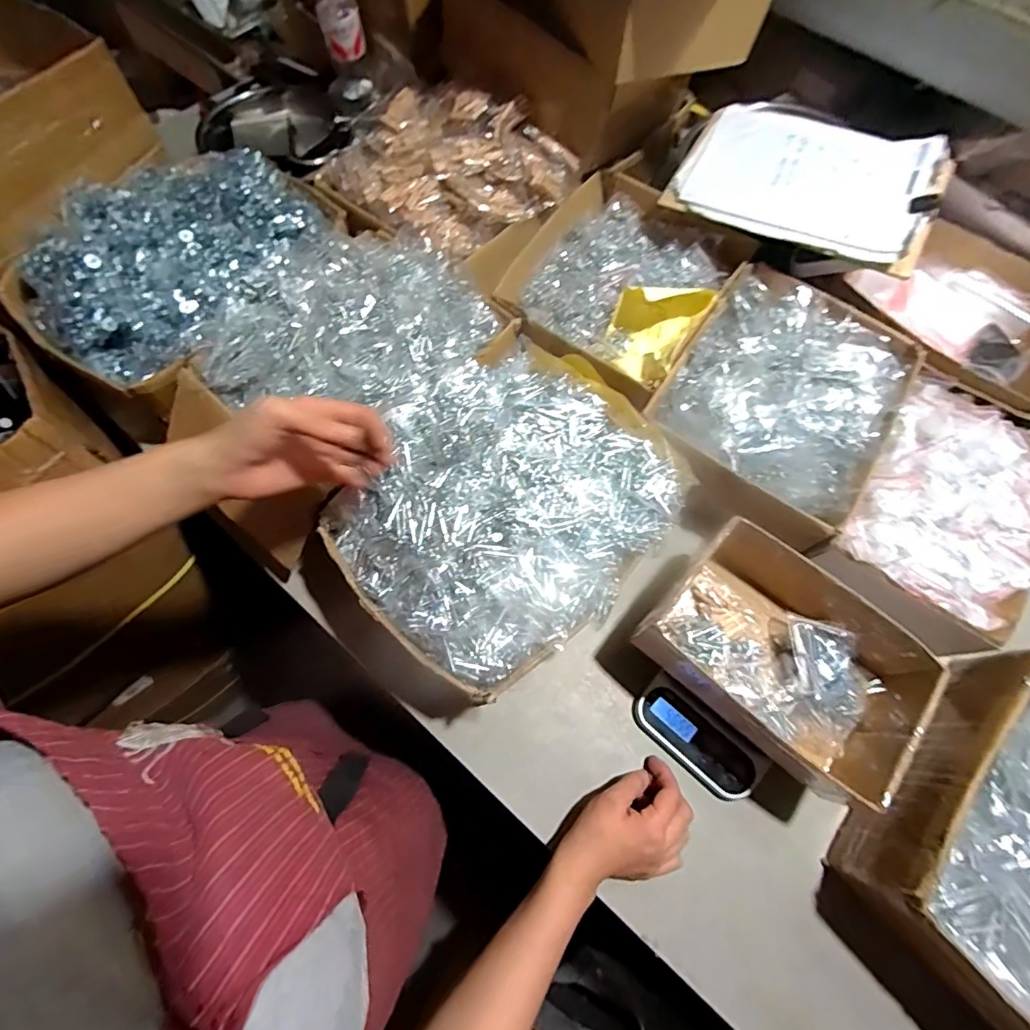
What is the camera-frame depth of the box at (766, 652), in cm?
53.6
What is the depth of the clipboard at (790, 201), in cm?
68.0
